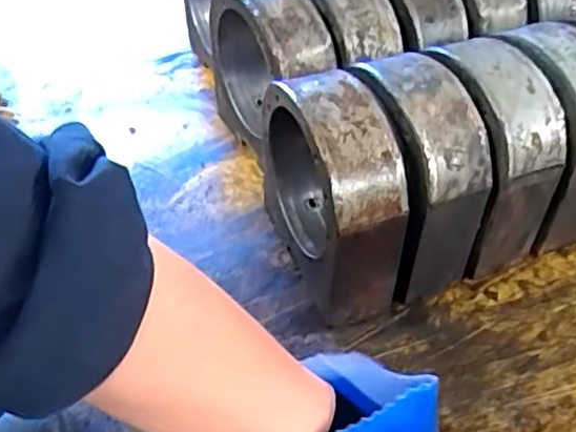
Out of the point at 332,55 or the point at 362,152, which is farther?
the point at 332,55

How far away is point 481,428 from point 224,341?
444 mm

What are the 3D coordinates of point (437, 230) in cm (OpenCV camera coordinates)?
(16.7, 1.7, 70.3)

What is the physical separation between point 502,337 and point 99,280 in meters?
0.594

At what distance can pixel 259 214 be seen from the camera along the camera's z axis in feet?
2.878

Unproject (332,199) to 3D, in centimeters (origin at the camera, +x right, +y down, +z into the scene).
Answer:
(4.5, -1.6, 62.5)

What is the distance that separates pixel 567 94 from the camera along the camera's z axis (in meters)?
0.705

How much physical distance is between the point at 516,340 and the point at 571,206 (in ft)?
0.621

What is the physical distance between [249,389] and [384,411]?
0.075m

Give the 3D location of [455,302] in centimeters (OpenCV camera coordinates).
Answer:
(20.8, 10.7, 77.6)

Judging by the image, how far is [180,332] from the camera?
29.8 centimetres

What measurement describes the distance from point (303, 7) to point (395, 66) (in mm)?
164

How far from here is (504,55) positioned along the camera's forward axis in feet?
2.445

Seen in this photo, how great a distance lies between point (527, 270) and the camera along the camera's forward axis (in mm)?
809

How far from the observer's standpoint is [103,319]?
10.49 inches

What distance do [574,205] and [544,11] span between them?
0.299 m

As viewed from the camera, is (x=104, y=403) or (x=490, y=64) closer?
(x=104, y=403)

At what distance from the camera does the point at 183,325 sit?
0.299m

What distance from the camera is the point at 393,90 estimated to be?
2.251ft

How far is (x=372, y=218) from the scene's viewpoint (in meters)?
0.636

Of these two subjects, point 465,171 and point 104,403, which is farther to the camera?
point 465,171

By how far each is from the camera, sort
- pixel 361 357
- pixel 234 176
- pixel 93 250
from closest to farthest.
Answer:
pixel 93 250, pixel 361 357, pixel 234 176

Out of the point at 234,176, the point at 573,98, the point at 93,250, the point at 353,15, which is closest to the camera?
the point at 93,250
